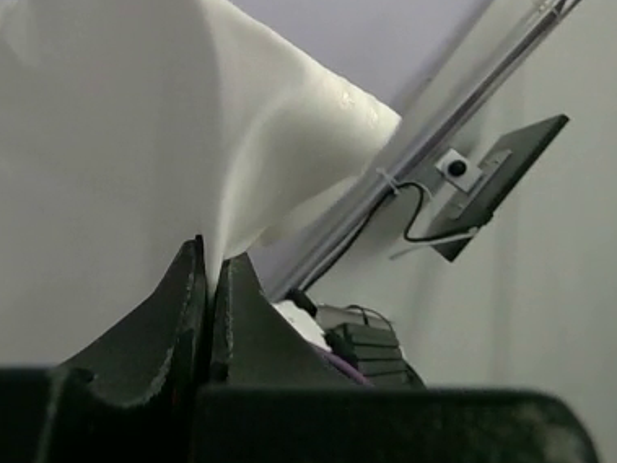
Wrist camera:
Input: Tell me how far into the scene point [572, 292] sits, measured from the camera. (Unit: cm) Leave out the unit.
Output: 130.1
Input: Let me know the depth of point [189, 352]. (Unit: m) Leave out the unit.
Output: 0.086
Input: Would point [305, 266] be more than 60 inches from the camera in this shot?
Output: No.
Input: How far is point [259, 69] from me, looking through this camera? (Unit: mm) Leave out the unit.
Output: 148
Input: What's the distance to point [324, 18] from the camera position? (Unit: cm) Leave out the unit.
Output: 76.0
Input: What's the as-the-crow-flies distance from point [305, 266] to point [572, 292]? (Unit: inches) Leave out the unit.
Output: 26.2
